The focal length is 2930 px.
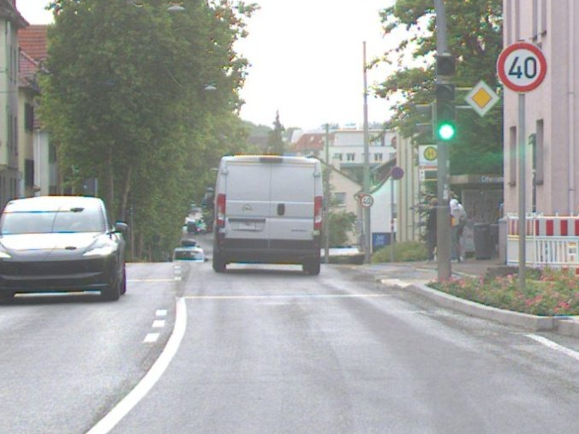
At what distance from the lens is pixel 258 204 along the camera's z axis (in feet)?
180

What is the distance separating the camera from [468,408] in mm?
19190

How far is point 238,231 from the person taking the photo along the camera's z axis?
5530cm

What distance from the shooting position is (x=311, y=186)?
180ft
